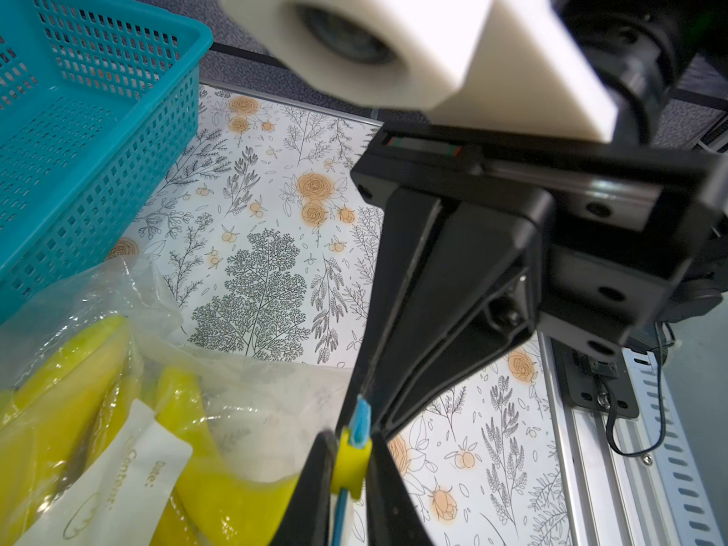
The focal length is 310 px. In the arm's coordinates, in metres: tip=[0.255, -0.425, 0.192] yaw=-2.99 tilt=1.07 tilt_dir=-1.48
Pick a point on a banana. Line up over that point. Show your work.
Banana: at (1, 492)
Spot straight below the gripper: (344, 444)
Error right in the picture ≈ -0.161 m
Error up in the picture ≈ -0.010 m
Picture right, in the arm's axes = (cos(yaw), sin(yaw)) = (cos(-2.99), sin(-2.99)) = (-0.989, -0.151)
Picture up, in the arm's axes = (-sin(yaw), cos(yaw)) = (0.151, -0.989)
Move = error right · picture right + error up · picture up = -0.161 · (-0.989, -0.151) + (-0.010) · (0.151, -0.989) = (0.158, 0.034) m
New position = tip + move = (0.255, -0.425) + (0.158, 0.034) = (0.413, -0.391) m
Distance to move = √(0.158² + 0.034²) = 0.162 m
Lined up to begin with (within 0.02 m)? 0.162 ≥ 0.02, so no
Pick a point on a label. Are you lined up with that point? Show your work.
Label: at (107, 510)
Spot straight below the gripper: (344, 444)
Error right in the picture ≈ -0.106 m
Error up in the picture ≈ -0.017 m
Picture right, in the arm's axes = (cos(yaw), sin(yaw)) = (cos(-2.99), sin(-2.99)) = (-0.989, -0.151)
Picture up, in the arm's axes = (-sin(yaw), cos(yaw)) = (0.151, -0.989)
Move = error right · picture right + error up · picture up = -0.106 · (-0.989, -0.151) + (-0.017) · (0.151, -0.989) = (0.102, 0.033) m
New position = tip + move = (0.255, -0.425) + (0.102, 0.033) = (0.357, -0.392) m
Distance to move = √(0.102² + 0.033²) = 0.107 m
Lined up (within 0.02 m)? 0.107 ≥ 0.02, so no
